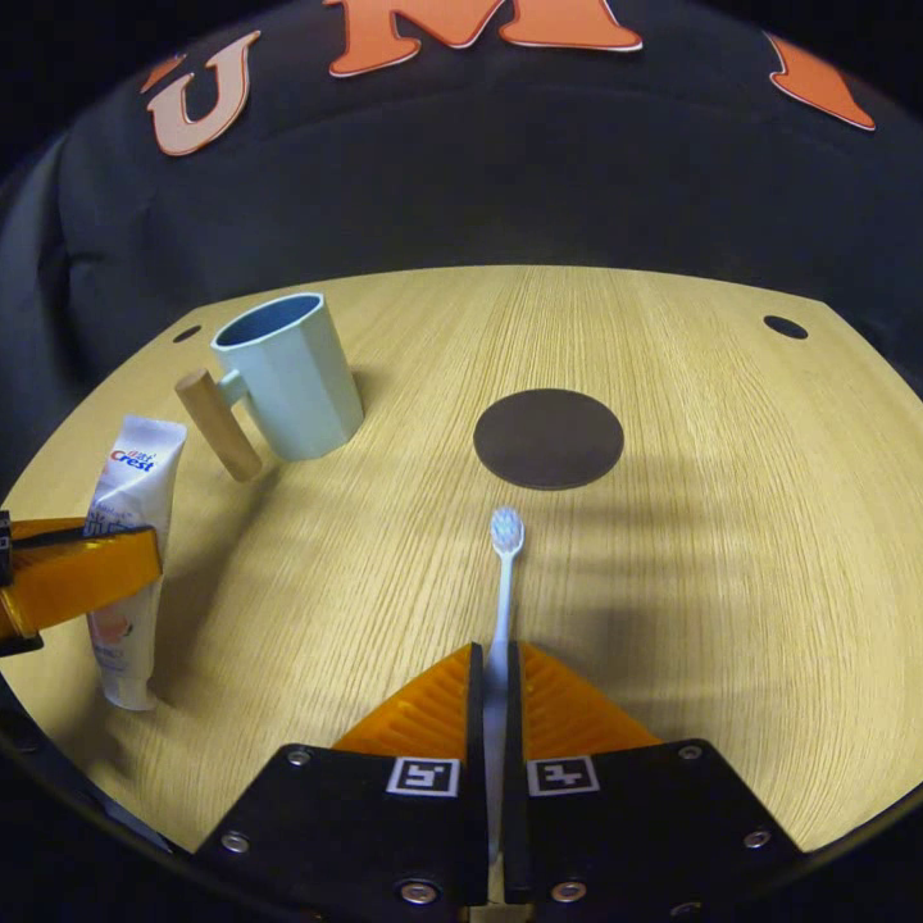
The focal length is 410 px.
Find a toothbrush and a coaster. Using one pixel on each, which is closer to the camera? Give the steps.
Toothbrush: pixel (503, 577), depth ≈ 17.4 cm
Coaster: pixel (550, 439), depth ≈ 24.9 cm
Compare the depths: 17.4 < 24.9
Closer: toothbrush
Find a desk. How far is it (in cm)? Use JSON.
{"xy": [755, 540], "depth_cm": 18.1}
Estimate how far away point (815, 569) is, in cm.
16.1
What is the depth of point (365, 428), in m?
0.274
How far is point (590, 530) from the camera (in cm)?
20.1
